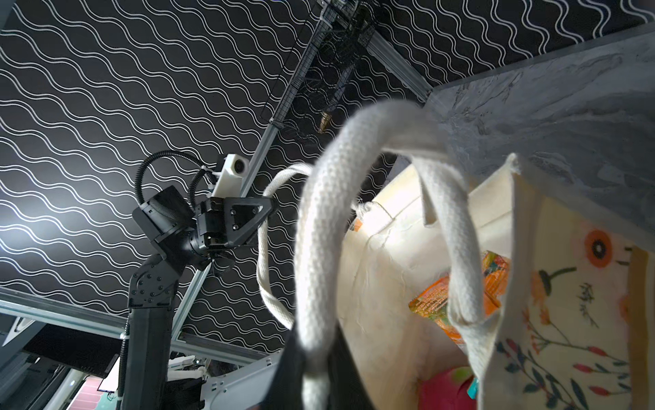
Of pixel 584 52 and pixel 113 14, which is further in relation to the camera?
pixel 113 14

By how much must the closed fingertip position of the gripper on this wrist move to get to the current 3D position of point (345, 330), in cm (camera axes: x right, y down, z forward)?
(3.7, 10.1, 18.9)

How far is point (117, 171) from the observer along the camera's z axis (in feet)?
1.847

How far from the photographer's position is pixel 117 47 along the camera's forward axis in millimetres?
519

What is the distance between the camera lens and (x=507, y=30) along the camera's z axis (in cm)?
49.6

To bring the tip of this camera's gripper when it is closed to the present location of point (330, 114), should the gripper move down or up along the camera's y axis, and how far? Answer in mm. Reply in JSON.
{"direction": "up", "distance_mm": 249}

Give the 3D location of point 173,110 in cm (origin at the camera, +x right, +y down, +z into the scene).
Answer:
(-36.0, -21.1, 57.8)

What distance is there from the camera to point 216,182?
0.368 meters

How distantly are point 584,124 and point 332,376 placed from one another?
539 millimetres

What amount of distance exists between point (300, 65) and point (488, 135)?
0.496 meters

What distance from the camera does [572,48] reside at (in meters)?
0.437

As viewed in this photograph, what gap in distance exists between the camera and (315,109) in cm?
70.3

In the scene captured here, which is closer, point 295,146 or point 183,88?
point 183,88

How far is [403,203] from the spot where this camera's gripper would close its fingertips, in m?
0.228

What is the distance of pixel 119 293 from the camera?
0.615 m

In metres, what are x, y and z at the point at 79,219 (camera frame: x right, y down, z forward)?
(-0.574, 0.046, 0.556)

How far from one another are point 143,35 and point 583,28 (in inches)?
35.65

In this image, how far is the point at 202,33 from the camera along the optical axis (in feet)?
1.874

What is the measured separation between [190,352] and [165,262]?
489 mm

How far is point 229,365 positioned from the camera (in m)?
0.746

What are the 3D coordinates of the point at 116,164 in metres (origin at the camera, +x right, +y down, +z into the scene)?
(-0.488, -0.079, 0.559)

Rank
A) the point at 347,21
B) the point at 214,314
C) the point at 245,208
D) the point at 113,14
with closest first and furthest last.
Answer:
the point at 245,208 < the point at 113,14 < the point at 347,21 < the point at 214,314

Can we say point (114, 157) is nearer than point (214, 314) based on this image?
Yes

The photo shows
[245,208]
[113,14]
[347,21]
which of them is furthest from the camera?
[347,21]

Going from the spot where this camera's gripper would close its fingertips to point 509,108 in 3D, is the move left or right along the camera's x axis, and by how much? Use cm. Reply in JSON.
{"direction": "right", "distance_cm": 41.2}

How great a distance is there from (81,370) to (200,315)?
31.7 centimetres

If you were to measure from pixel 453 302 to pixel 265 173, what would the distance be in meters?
0.623
